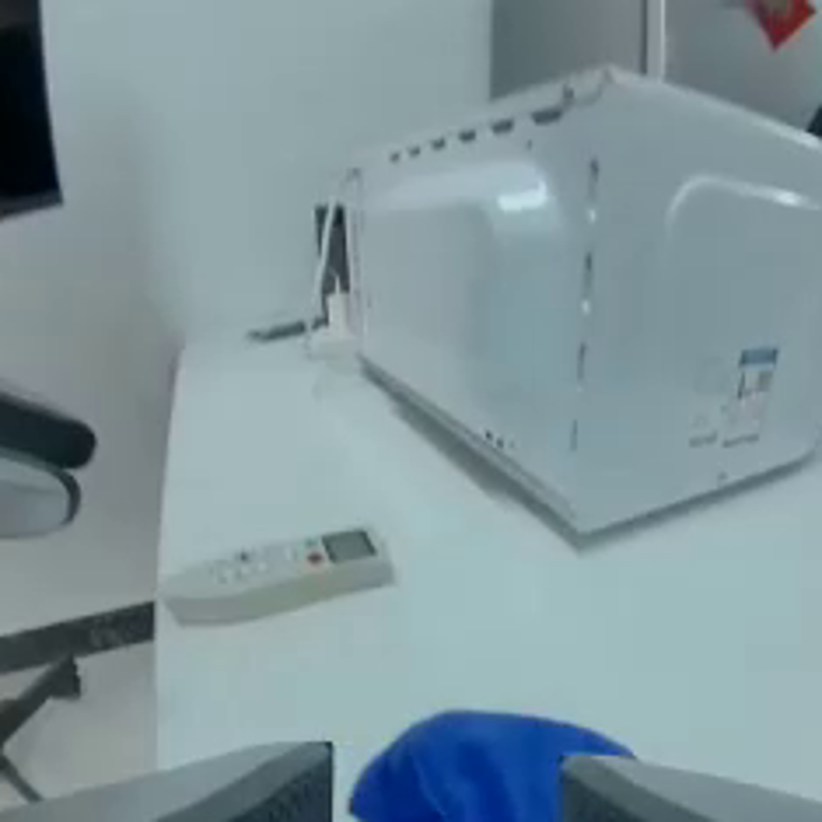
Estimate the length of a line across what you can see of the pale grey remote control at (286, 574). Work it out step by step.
Physical size ≈ 12.2 cm
Endpoints: (168, 604), (385, 550)
Apparent size = √((385 − 168)² + (604 − 550)²) = 224 px
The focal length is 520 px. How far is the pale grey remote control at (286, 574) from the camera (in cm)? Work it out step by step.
Depth = focal length × physical size / apparent size = 520 × 12.2 / 224 = 28.3 cm
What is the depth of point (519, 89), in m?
0.93
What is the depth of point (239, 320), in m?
1.02
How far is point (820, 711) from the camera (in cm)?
21.1
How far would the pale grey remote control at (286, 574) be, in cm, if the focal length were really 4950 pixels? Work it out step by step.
Depth = focal length × physical size / apparent size = 4950 × 12.2 / 224 = 269.6 cm
